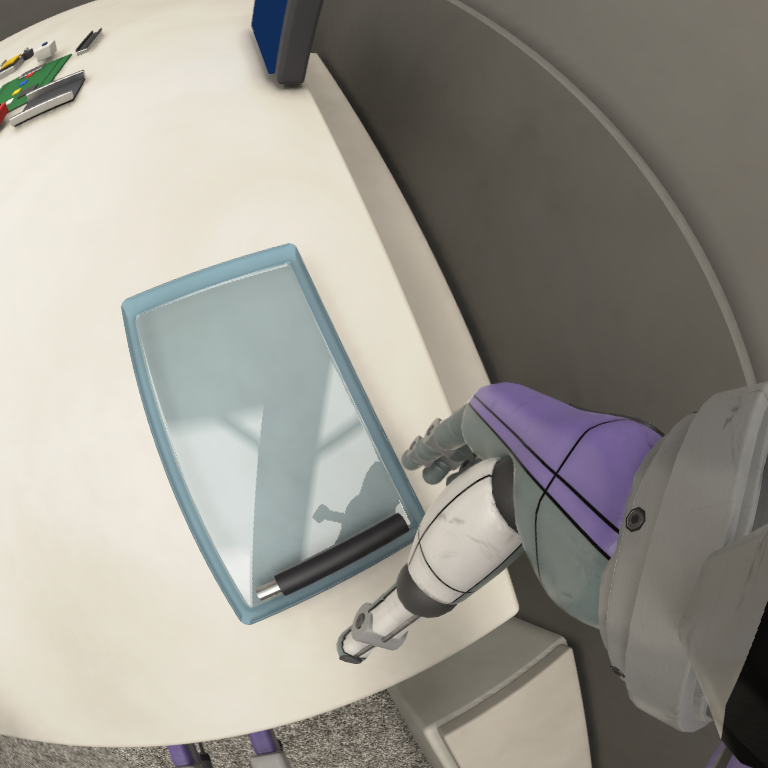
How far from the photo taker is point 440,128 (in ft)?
2.114

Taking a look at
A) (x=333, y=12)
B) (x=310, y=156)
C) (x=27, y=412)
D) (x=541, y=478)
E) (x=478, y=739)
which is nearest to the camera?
(x=541, y=478)

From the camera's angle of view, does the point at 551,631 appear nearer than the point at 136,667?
No

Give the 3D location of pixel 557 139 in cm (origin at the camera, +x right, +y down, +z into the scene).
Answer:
(28.2, -39.7, 41.6)

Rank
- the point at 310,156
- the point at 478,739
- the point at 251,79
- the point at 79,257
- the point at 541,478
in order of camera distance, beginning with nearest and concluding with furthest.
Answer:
the point at 541,478
the point at 79,257
the point at 310,156
the point at 251,79
the point at 478,739

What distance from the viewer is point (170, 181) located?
1.064 ft

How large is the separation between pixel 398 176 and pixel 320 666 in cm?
105.6

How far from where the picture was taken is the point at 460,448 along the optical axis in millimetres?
195

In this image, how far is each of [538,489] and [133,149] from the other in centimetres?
58.3

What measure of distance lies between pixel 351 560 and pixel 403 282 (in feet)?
2.017

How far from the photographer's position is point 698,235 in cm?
32.6

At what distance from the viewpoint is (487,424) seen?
108mm

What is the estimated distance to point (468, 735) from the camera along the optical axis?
0.484 m

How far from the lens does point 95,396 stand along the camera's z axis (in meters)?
0.244

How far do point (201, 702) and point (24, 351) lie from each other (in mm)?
391

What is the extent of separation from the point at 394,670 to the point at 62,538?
338 millimetres

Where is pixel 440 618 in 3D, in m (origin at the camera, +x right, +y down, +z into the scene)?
(0.055, 0.230, 0.284)

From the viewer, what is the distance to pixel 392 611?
10.2 cm

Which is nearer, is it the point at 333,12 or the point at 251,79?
the point at 251,79

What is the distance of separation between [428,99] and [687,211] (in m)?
0.630

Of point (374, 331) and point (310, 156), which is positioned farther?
point (310, 156)

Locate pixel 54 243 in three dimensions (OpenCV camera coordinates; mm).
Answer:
(-396, -169, 257)

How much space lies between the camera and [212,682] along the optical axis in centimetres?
20.3
